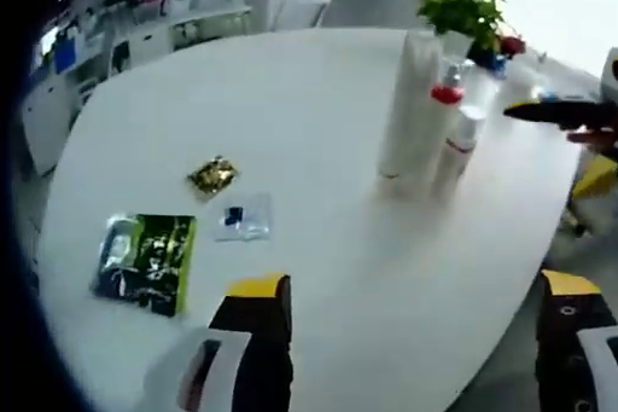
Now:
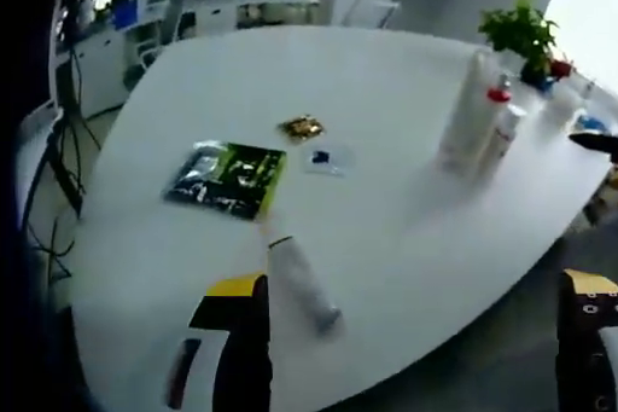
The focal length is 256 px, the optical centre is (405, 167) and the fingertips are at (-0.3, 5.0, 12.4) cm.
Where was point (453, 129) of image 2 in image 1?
[392, 145]
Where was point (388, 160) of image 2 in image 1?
[315, 202]
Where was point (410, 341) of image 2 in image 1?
out of view
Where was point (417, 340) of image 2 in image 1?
out of view
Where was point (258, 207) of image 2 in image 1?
[176, 299]
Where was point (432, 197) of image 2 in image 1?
[377, 246]
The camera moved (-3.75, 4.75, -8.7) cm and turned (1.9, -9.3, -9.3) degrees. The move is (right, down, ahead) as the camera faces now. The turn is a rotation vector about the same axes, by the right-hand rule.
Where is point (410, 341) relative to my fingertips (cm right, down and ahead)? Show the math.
In image 1: out of view, so can't triangulate
Depth ≈ 19.1 cm
Right of the camera ≈ 0.5 cm
Down from the camera ≈ 15.6 cm
From the fingertips = (right, down, depth) - fingertips = (0.5, 15.6, 19.1) - (-0.3, 5.0, 12.4) = (0.8, 10.6, 6.7) cm
Between the fingers? no
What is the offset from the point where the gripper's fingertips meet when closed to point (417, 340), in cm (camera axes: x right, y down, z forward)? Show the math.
In image 1: out of view, so can't triangulate
Depth ≈ 19.3 cm
Right of the camera ≈ 1.1 cm
Down from the camera ≈ 15.6 cm
From the fingertips = (right, down, depth) - fingertips = (1.1, 15.6, 19.3) - (-0.3, 5.0, 12.4) = (1.4, 10.6, 6.9) cm
Between the fingers? no
